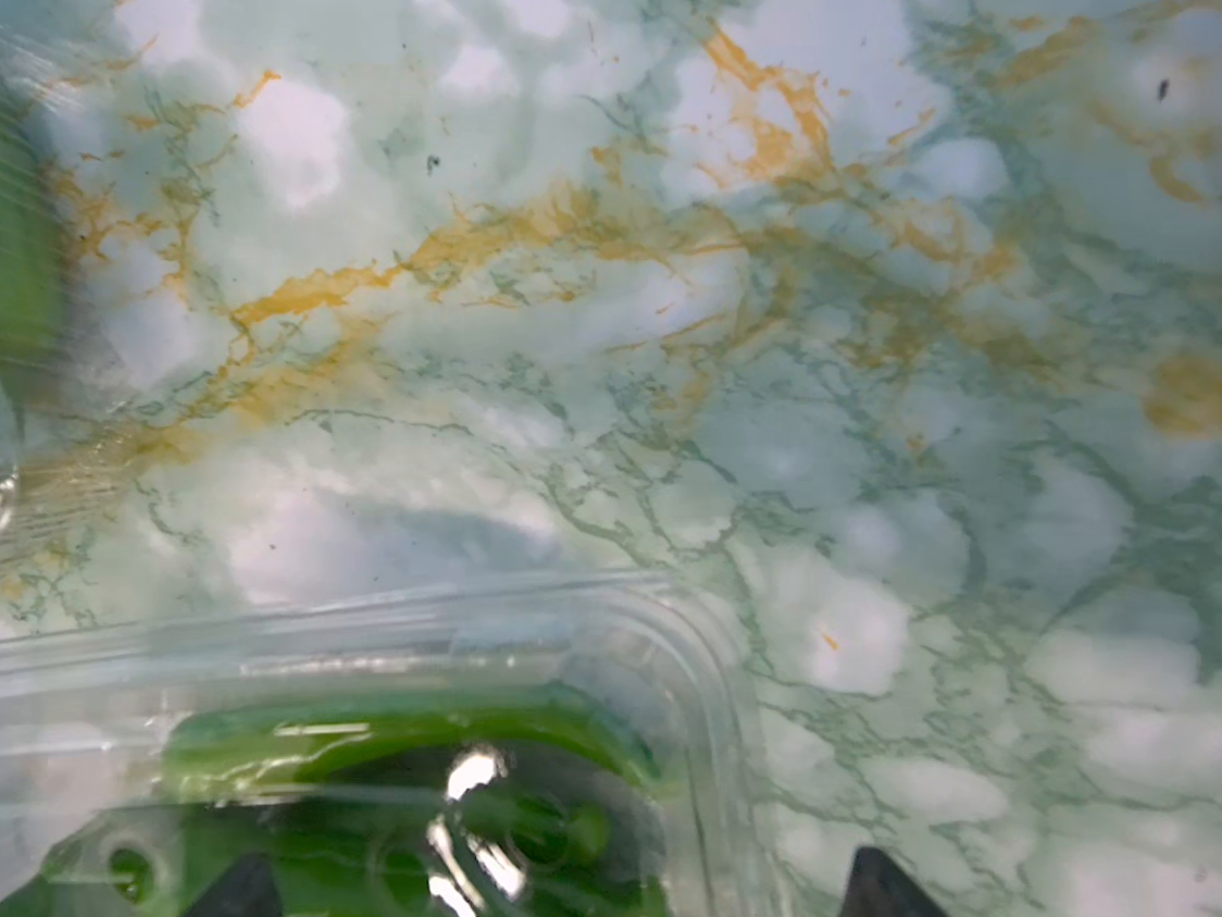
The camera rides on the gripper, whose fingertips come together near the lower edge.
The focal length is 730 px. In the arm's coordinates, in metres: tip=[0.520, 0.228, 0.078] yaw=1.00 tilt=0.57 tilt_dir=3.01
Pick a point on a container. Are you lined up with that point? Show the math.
Container: pixel (474, 764)
Where the gripper would land: (606, 770)
Error right in the picture: about -0.024 m
Error up in the picture: about 0.000 m
Picture right, in the arm's axes = (cos(yaw), sin(yaw)) = (cos(1.00), sin(1.00)) = (0.540, 0.841)
Picture up, in the arm's axes = (-sin(yaw), cos(yaw)) = (-0.841, 0.540)
Move = error right * picture right + error up * picture up = -0.024 * (0.540, 0.841) + 0.000 * (-0.841, 0.540) = (-0.013, -0.020) m
New position = tip + move = (0.520, 0.228) + (-0.013, -0.020) = (0.507, 0.208) m
Distance to move = sqrt((-0.013)^2 + (-0.020)^2) = 0.024 m
Lined up (within 0.02 m)? 0.024 >= 0.02, so no
